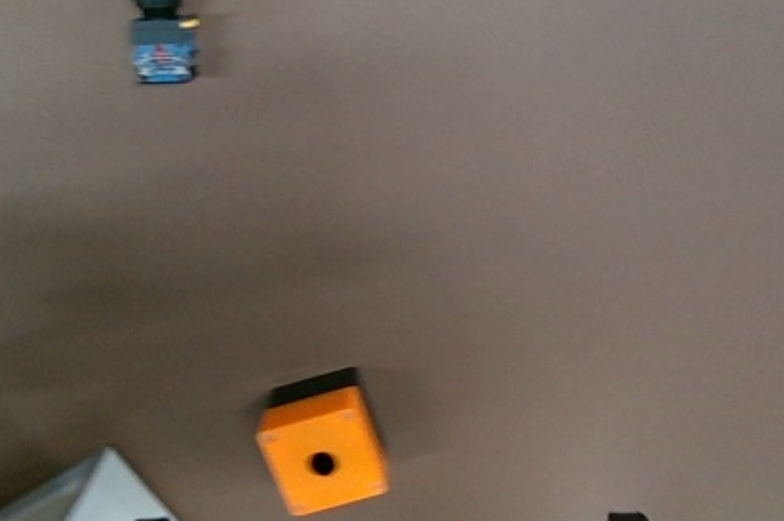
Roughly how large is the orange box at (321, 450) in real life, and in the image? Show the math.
True span ≈ 9.6 cm
Endpoints: (299, 383), (339, 504)
Apparent span = √((339 − 299)² + (504 − 383)²) = 127 px
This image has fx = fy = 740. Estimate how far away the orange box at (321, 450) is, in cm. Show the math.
Depth = focal length × true span ÷ apparent span = 740 × 9.6 ÷ 127 = 55.9 cm
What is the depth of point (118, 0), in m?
0.475
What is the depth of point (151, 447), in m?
0.592
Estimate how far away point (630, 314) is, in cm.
57.3
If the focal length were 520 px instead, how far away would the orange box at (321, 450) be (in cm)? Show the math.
Depth = focal length × true span ÷ apparent span = 520 × 9.6 ÷ 127 = 39.3 cm
